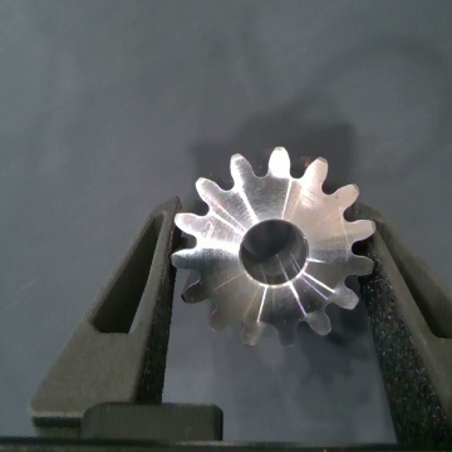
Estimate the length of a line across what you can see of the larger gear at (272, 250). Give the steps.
Physical span ≈ 4.2 cm
Edges: (268, 323), (279, 149)
Span in pixels = √((279 - 268)² + (323 - 149)²) = 174 px
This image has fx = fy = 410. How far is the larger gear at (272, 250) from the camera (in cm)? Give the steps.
Distance from the camera = focal length · physical span / span in pixels = 410 · 4.2 / 174 = 9.9 cm
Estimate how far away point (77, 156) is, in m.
0.165
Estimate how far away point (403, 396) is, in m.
0.083
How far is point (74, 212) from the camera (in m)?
0.170
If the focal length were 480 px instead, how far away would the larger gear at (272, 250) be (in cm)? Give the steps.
Distance from the camera = focal length · physical span / span in pixels = 480 · 4.2 / 174 = 11.6 cm
